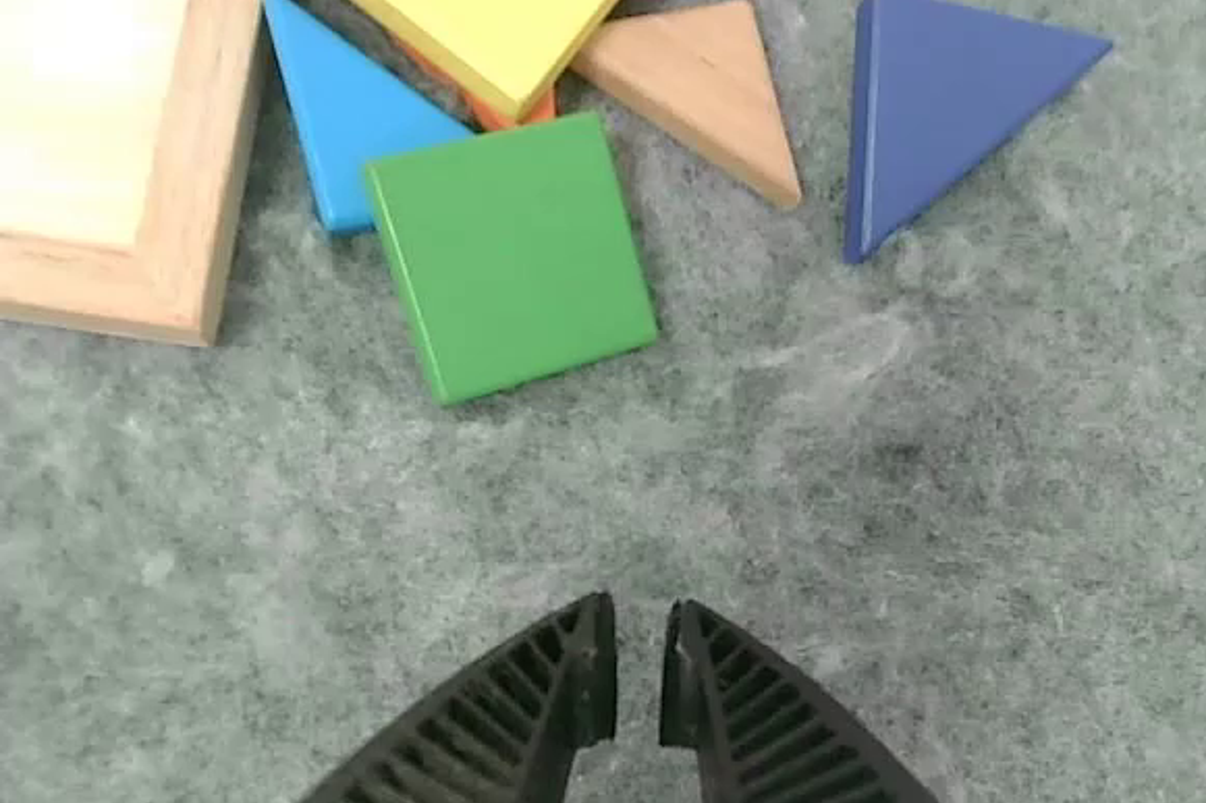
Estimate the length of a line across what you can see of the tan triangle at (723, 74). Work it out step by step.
Actual size ≈ 2.3 cm
Endpoints: (681, 139), (757, 23)
Size in pixels = √((757 − 681)² + (139 − 23)²) = 139 px
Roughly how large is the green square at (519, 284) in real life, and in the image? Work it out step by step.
Actual size ≈ 3.6 cm
Endpoints: (479, 135), (544, 376)
Size in pixels = √((544 − 479)² + (376 − 135)²) = 250 px
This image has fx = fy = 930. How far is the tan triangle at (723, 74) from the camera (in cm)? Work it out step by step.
Distance from the camera = focal length × actual size / size in pixels = 930 × 2.3 / 139 = 15.4 cm
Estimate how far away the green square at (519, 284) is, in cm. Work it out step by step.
Distance from the camera = focal length × actual size / size in pixels = 930 × 3.6 / 250 = 13.4 cm
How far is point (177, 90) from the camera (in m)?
0.134
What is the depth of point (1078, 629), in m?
0.161
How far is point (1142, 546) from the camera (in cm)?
16.6
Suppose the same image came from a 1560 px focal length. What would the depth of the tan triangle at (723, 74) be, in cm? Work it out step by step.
Distance from the camera = focal length × actual size / size in pixels = 1560 × 2.3 / 139 = 25.8 cm
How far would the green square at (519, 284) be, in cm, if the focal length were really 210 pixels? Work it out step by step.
Distance from the camera = focal length × actual size / size in pixels = 210 × 3.6 / 250 = 3.0 cm
